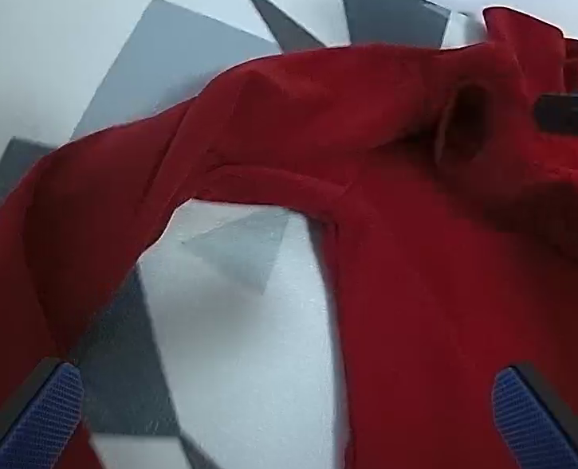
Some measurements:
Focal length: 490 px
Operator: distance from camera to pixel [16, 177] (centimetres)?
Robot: around 20.4 cm
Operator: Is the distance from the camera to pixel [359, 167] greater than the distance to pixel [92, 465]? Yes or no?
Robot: yes
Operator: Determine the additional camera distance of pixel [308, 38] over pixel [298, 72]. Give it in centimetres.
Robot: around 7.8 cm
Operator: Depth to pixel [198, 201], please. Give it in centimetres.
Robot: around 23.2 cm
